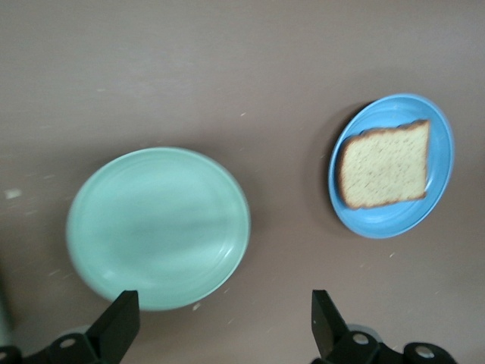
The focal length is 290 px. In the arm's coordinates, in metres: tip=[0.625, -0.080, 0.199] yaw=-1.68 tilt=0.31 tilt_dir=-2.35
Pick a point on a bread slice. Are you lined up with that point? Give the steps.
Bread slice: pixel (383, 162)
Spot straight below the gripper: (194, 192)
Offset right in the image ≈ 0.254 m
Offset up in the image ≈ 0.021 m
Image right, in the arm's axes = (cos(yaw), sin(yaw)) = (cos(-1.68), sin(-1.68)) = (-0.109, -0.994)
Image up, in the arm's axes = (-sin(yaw), cos(yaw)) = (0.994, -0.109)
Move = offset right * image right + offset up * image up = 0.254 * (-0.109, -0.994) + 0.021 * (0.994, -0.109) = (-0.007, -0.255) m
Goal = tip + move = (0.625, -0.080) + (-0.007, -0.255) = (0.618, -0.335) m
Distance to move = sqrt((-0.007)^2 + (-0.255)^2) = 0.255 m
Lined up (within 0.02 m)? 0.255 >= 0.02, so no
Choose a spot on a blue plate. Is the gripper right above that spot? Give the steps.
Blue plate: pixel (395, 110)
Spot straight below the gripper: (194, 192)
Offset right in the image ≈ 0.278 m
Offset up in the image ≈ 0.090 m
Image right, in the arm's axes = (cos(yaw), sin(yaw)) = (cos(-1.68), sin(-1.68)) = (-0.109, -0.994)
Image up, in the arm's axes = (-sin(yaw), cos(yaw)) = (0.994, -0.109)
Move = offset right * image right + offset up * image up = 0.278 * (-0.109, -0.994) + 0.090 * (0.994, -0.109) = (0.059, -0.286) m
Goal = tip + move = (0.625, -0.080) + (0.059, -0.286) = (0.684, -0.366) m
Distance to move = sqrt(0.059^2 + (-0.286)^2) = 0.292 m
Lined up (within 0.02 m)? 0.292 >= 0.02, so no
